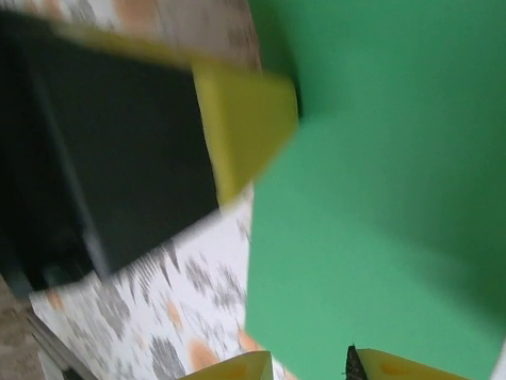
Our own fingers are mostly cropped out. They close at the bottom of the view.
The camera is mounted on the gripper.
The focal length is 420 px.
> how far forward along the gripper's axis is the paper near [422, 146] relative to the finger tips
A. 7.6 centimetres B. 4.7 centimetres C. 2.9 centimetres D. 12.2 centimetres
C. 2.9 centimetres
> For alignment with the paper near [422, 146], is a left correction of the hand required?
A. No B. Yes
A. No
